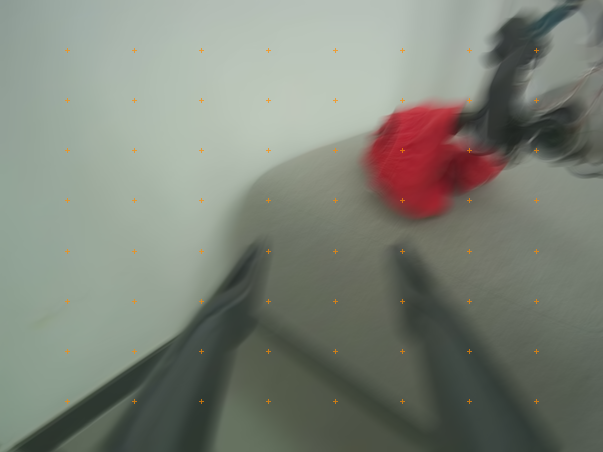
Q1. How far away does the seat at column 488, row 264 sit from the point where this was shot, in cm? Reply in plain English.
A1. Looking through the camera, the seat at column 488, row 264 is about 30.5 centimetres away.

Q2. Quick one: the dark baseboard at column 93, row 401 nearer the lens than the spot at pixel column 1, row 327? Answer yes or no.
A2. No

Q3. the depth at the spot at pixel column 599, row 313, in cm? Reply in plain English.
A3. The range from the camera to the spot at pixel column 599, row 313 is 25.1 centimetres.

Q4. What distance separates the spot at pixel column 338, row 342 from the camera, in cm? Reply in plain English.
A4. The z-distance from the camera to the spot at pixel column 338, row 342 is 41.7 centimetres.

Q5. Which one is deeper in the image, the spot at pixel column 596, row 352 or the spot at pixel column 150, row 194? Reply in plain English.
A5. Of the two, the spot at pixel column 150, row 194 and the spot at pixel column 596, row 352, the farther is the spot at pixel column 150, row 194.

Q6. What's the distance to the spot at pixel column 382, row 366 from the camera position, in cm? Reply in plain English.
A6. The range from the camera to the spot at pixel column 382, row 366 is 38.0 centimetres.

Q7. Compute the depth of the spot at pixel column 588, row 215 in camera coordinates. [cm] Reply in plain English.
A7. The image puts the spot at pixel column 588, row 215 at a depth of 35.7 centimetres.

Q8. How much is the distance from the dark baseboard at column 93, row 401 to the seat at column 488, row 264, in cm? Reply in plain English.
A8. The 3D distance between the dark baseboard at column 93, row 401 and the seat at column 488, row 264 comes to 56.8 centimetres.

